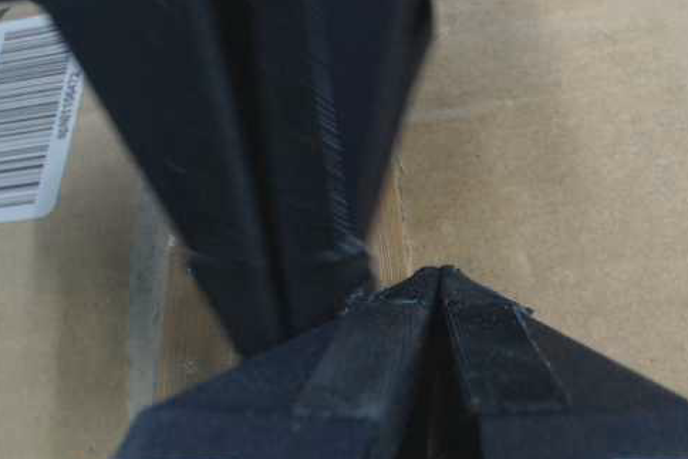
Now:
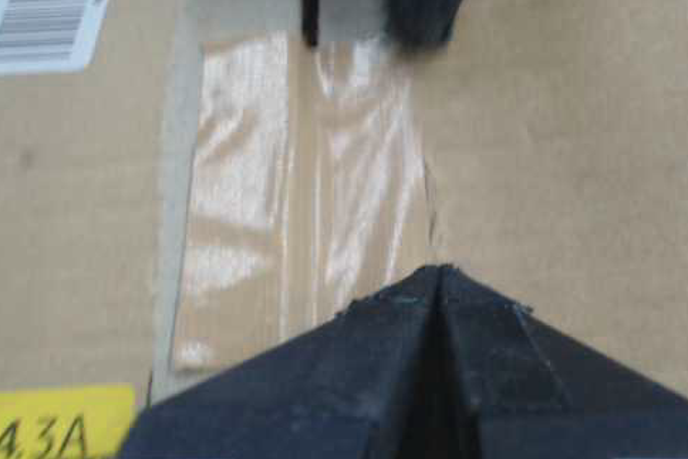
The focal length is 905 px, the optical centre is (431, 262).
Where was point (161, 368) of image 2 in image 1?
out of view
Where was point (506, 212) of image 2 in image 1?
hidden
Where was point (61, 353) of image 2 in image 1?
out of view
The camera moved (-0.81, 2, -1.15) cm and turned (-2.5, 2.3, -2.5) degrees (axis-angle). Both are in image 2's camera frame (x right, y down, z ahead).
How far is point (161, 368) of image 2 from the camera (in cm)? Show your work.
In image 1: out of view, so can't triangulate
Estimated depth ≈ 16.2 cm
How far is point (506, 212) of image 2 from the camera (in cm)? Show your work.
In image 1: hidden, so can't triangulate
Estimated depth ≈ 17.0 cm
